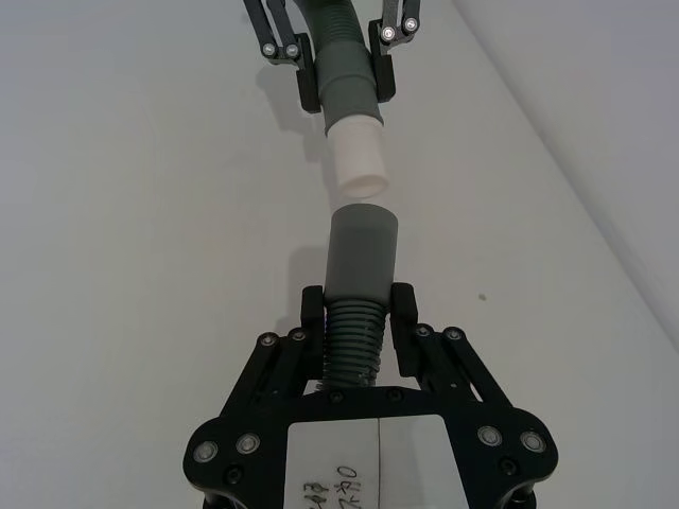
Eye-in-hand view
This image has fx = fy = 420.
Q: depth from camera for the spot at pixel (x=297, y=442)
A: 10.3 centimeters.
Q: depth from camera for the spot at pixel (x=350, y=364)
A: 15.0 centimeters.
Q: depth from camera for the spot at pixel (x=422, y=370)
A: 14.4 centimeters.
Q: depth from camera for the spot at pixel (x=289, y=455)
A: 10.0 centimeters.
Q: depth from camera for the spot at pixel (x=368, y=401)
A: 11.3 centimeters.
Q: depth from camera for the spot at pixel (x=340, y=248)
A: 16.4 centimeters.
